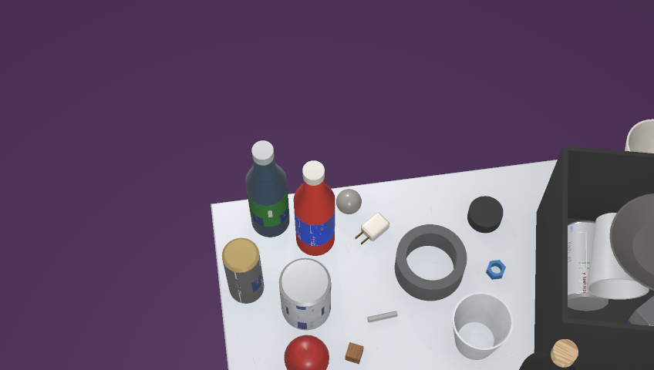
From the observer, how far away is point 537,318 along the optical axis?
162.4cm

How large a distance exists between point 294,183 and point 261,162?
1.196 meters

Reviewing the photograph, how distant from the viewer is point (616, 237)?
1.532m

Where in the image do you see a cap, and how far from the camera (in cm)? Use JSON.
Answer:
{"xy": [485, 214], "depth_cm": 169.8}

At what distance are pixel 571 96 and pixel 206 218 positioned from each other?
984 millimetres

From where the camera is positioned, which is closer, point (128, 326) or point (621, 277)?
point (621, 277)

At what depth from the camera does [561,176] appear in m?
1.516

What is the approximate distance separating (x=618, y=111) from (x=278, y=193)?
1477 mm

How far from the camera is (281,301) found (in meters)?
1.602

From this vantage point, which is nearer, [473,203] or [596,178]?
[596,178]

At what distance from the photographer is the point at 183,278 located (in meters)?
2.599

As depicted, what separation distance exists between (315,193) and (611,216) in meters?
0.428

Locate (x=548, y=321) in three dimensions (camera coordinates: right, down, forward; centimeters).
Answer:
(30.7, 18.8, 152.0)

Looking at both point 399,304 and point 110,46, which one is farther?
point 110,46

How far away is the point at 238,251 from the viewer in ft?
5.089

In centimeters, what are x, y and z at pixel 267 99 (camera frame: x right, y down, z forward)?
(-15.3, -21.9, 281.7)

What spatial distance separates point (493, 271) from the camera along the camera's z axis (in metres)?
1.681

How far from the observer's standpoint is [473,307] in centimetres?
160.1

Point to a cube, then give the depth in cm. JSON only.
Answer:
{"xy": [354, 353], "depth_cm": 160.1}
